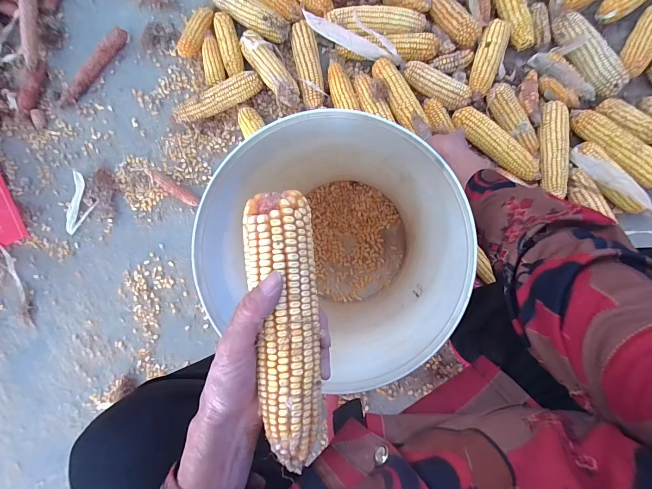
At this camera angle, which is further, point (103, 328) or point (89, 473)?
point (103, 328)

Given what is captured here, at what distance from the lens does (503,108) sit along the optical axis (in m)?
0.609

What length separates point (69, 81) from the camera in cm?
71.4

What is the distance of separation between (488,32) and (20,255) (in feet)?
3.768

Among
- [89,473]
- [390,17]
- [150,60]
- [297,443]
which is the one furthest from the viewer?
[150,60]

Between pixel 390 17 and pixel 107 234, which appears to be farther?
pixel 107 234

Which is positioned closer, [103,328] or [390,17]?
[390,17]

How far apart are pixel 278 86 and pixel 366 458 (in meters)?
0.622

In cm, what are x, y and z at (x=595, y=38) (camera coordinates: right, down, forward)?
(49.7, -38.0, 57.6)

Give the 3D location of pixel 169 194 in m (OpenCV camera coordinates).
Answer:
(-0.352, -0.113, 0.703)

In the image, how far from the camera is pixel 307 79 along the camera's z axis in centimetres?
63.0

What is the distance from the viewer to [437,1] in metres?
0.619

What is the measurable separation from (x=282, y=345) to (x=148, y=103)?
0.725 meters

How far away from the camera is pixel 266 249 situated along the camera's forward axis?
0.717 ft

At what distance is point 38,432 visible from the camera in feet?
2.428

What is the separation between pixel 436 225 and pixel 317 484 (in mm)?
313

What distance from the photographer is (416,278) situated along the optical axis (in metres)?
0.504

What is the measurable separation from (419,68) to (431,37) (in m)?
0.062

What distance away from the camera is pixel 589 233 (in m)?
0.271

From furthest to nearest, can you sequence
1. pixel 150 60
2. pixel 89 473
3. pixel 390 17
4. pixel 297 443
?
pixel 150 60, pixel 390 17, pixel 89 473, pixel 297 443

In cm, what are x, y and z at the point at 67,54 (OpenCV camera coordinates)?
(-59.4, -43.6, 71.8)

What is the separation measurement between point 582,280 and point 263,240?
23.1cm

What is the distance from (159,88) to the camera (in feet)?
2.301
